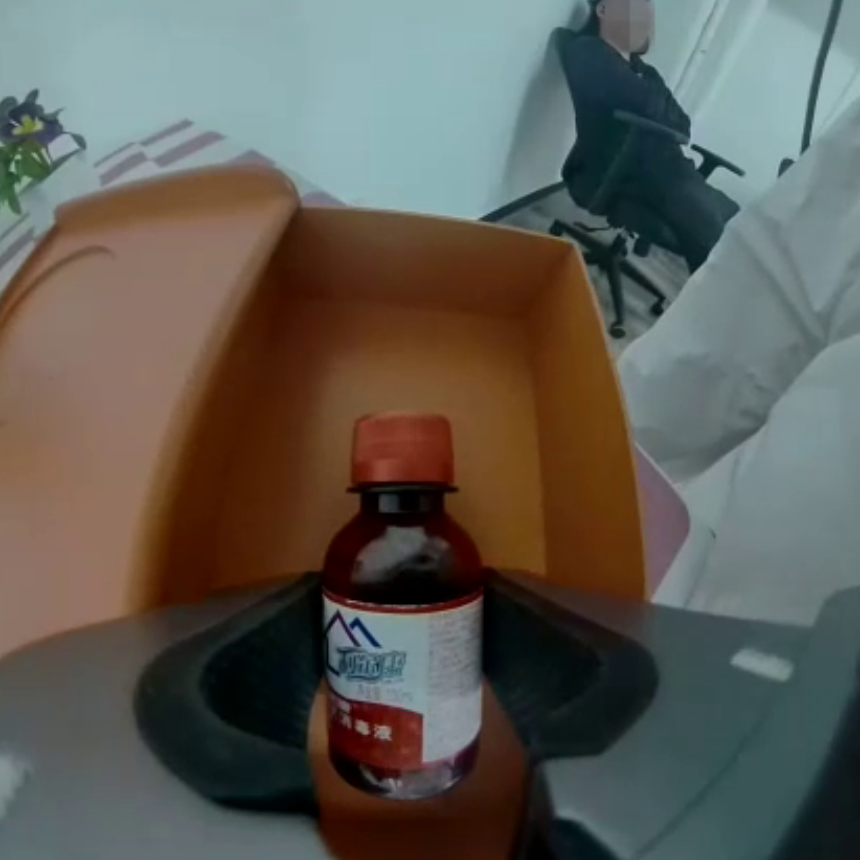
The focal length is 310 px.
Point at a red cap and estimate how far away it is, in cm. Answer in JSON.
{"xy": [396, 446], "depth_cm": 8.2}
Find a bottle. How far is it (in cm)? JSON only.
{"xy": [400, 620], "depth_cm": 7.1}
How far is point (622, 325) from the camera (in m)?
1.047
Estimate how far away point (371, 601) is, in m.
0.073
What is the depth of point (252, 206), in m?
0.107
